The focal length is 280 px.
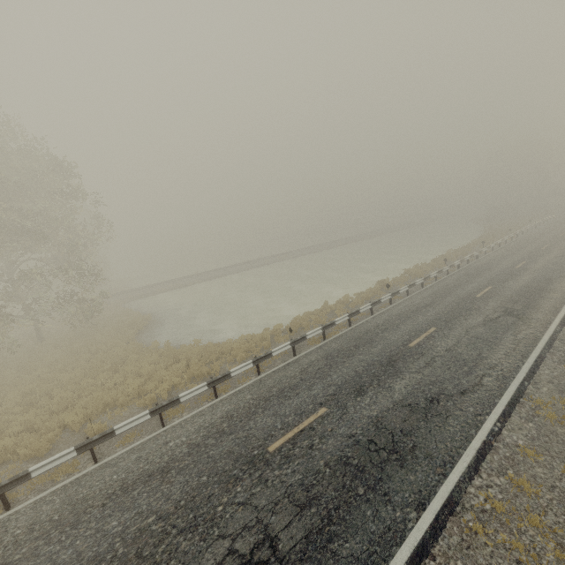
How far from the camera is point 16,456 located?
9.38m

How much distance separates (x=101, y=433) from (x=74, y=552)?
118 inches

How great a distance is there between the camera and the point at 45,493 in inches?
301

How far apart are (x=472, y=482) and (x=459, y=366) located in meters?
4.60

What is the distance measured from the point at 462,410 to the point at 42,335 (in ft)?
93.9

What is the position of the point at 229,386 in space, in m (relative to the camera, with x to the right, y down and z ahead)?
(-2.18, 4.23, 11.52)

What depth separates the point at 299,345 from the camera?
14422 millimetres

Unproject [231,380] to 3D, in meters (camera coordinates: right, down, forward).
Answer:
(-2.18, 4.22, 12.12)

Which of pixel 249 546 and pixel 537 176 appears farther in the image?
pixel 537 176

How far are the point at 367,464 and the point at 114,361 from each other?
14.9 metres

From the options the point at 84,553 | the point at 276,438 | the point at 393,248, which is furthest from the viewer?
the point at 393,248

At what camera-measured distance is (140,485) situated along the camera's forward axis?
7.27 meters

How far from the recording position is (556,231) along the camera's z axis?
31422 mm

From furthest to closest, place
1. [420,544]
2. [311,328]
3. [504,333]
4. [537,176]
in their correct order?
[537,176]
[311,328]
[504,333]
[420,544]

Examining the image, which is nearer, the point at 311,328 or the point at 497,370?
the point at 497,370

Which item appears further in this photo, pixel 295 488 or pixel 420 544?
pixel 295 488

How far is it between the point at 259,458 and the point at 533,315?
537 inches

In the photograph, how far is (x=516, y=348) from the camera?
1063 cm

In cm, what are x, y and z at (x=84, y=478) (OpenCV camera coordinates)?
(-554, 549, 789)

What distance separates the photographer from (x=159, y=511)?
6441mm

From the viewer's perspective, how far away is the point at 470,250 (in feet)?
101
